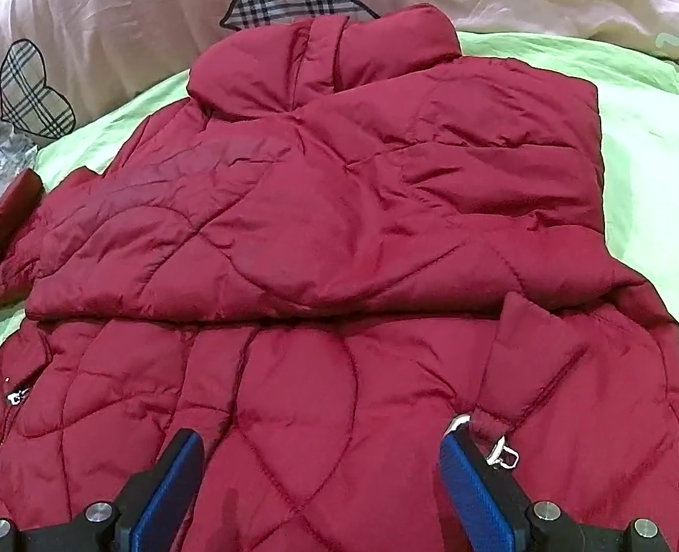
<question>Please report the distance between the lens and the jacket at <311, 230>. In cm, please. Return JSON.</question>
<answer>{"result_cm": 18.9}</answer>
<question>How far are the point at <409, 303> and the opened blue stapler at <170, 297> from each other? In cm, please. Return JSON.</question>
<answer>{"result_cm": null}</answer>
